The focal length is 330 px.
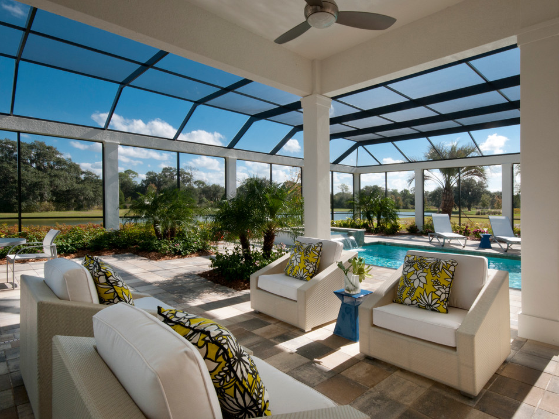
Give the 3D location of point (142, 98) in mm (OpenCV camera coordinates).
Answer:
(-3491, -2829, 8414)

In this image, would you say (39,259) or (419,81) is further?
(39,259)

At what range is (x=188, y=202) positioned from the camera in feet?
28.9

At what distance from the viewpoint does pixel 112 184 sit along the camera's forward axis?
8905 mm

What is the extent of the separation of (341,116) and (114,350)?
8.53 meters

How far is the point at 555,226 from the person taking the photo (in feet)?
10.4

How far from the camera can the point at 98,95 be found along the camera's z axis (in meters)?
7.89

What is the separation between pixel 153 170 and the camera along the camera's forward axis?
10.0 m

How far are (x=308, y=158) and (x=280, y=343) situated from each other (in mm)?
3041

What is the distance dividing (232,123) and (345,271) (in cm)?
769

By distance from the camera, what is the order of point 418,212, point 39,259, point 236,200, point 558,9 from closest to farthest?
1. point 558,9
2. point 236,200
3. point 39,259
4. point 418,212

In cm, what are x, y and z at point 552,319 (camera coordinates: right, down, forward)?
(266, 107, 318)

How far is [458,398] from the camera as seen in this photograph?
90.9 inches

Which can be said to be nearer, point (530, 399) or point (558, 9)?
point (530, 399)

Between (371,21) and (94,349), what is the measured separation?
326cm

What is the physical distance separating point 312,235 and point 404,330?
8.96 feet

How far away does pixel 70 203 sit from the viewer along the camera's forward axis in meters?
8.59

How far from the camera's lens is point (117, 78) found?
23.2ft

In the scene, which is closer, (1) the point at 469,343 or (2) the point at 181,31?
(1) the point at 469,343

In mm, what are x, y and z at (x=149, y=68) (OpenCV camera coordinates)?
(-2487, -2697, 6318)

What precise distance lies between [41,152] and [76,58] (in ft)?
10.5

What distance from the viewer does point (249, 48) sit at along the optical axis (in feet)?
14.5

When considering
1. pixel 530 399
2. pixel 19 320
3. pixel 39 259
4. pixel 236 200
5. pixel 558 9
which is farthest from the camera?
pixel 39 259
